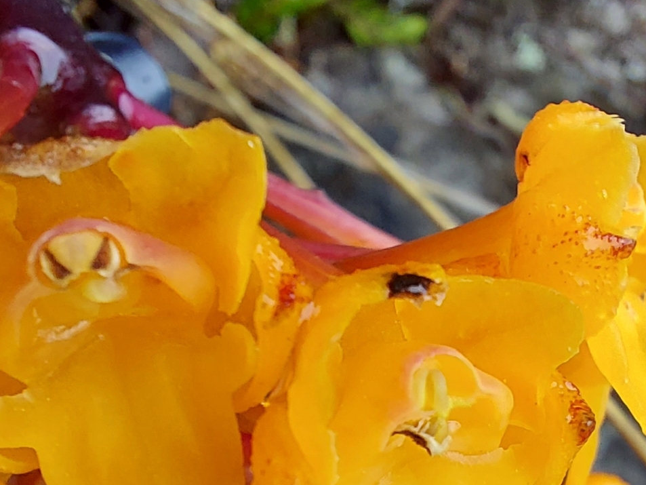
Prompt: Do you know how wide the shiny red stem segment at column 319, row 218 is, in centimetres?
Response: About 0.3 centimetres.

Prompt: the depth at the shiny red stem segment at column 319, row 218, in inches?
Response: Approximately 3.4 inches.

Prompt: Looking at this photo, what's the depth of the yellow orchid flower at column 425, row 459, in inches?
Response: The camera is 2.8 inches from the yellow orchid flower at column 425, row 459.

